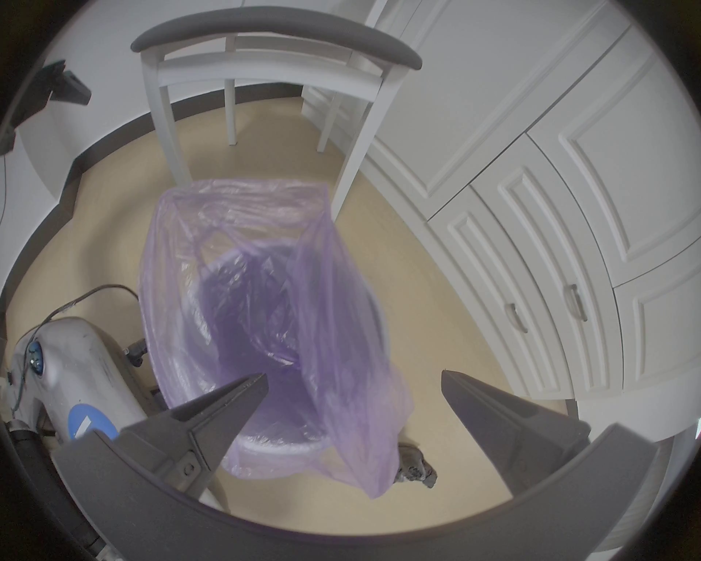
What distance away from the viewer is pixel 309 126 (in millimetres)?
680

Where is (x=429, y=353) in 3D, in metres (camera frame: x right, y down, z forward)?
(0.226, 0.204, 0.494)

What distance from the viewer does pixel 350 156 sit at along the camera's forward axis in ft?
1.00

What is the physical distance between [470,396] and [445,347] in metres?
0.54

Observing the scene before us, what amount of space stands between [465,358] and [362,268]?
1.468ft

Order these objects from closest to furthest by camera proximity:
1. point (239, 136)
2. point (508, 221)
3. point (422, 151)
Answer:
point (508, 221) → point (422, 151) → point (239, 136)

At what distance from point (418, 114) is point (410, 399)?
738 millimetres

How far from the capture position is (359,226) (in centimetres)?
56.4

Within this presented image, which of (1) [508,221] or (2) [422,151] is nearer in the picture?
(1) [508,221]

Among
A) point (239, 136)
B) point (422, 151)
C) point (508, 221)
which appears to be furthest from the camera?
point (239, 136)

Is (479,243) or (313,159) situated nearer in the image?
(479,243)

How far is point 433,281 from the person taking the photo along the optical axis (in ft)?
1.93

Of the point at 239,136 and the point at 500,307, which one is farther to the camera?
the point at 239,136

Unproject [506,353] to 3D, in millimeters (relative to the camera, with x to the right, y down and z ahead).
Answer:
(553, 253, 525)

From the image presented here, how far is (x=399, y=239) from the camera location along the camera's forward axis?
0.60m

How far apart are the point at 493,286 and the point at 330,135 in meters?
0.82

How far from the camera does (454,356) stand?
520mm

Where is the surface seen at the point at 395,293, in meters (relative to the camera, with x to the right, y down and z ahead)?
(0.128, 0.032, 0.525)

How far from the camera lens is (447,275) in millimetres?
605

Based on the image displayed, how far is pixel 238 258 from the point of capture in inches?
7.67

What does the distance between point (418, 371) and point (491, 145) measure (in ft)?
1.91

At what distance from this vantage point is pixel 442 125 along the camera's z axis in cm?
35.6

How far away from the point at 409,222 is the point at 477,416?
63.8 centimetres
